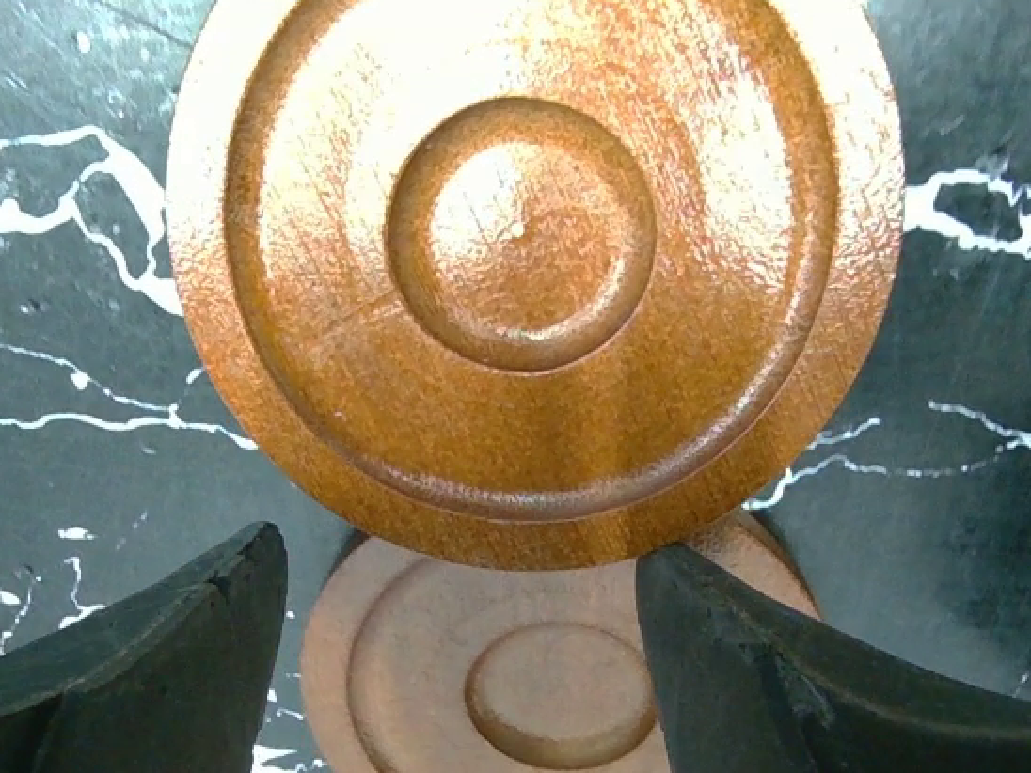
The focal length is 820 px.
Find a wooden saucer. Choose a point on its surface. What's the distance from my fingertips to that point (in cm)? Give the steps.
Where the fingertips would meet: at (457, 539), depth ~ 14.9 cm
Wooden saucer: at (537, 189), depth ~ 12.3 cm
Ahead = object depth - fingertip depth = 12.3 - 14.9 = -2.6 cm
Right of the fingertips ~ 1.2 cm
Down from the fingertips ~ -5.6 cm
Total distance = sqrt(ahead**2 + right**2 + down**2) = sqrt((-2.6)**2 + 1.2**2 + (-5.6)**2) = 6.3 cm
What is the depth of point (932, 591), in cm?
15.9
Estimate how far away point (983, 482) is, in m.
0.148
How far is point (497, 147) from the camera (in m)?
0.122
